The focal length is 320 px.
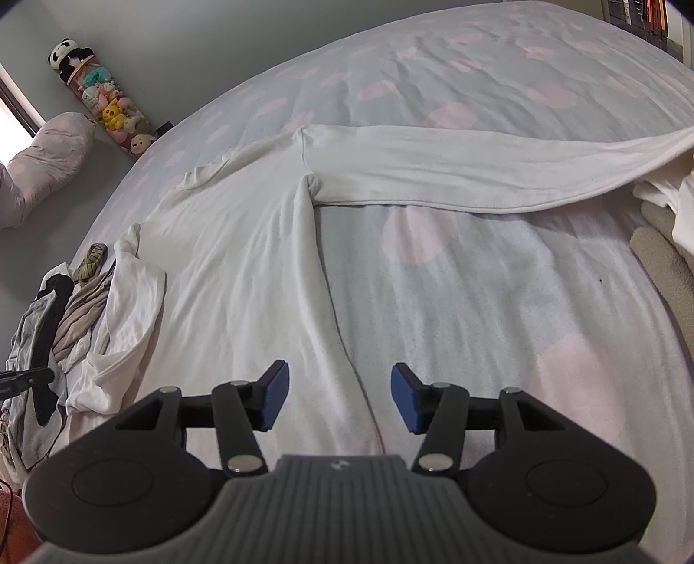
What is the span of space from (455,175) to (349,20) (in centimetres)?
168.2

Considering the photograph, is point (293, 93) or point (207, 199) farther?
point (293, 93)

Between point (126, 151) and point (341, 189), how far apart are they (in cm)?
222.5

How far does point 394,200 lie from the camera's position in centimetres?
29.4

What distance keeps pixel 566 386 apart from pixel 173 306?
0.390 metres

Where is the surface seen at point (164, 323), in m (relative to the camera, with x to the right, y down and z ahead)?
(-0.209, 0.034, 0.343)

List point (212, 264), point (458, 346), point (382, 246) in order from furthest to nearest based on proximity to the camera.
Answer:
point (212, 264)
point (382, 246)
point (458, 346)

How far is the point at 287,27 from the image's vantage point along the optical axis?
1.319 m

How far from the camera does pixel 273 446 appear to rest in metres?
0.211

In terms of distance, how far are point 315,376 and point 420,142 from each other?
0.275 m

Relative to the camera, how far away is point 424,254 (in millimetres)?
251

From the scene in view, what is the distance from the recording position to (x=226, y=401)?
0.085 meters

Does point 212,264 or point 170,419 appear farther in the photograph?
point 212,264

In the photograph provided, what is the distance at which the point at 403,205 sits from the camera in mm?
290

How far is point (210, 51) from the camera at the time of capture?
1398 mm

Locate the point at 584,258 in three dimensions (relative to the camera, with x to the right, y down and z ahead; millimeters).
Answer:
(180, -27, 189)

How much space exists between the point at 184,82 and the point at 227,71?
307 mm

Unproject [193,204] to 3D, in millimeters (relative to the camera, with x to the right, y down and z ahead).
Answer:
(-242, -148, 479)

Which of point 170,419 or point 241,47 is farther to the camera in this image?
point 241,47

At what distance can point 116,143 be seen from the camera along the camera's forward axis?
166.9 cm

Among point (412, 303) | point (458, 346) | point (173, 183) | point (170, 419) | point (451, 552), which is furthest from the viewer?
point (173, 183)

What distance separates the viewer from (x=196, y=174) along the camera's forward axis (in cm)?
48.8

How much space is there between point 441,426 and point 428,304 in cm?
16.0
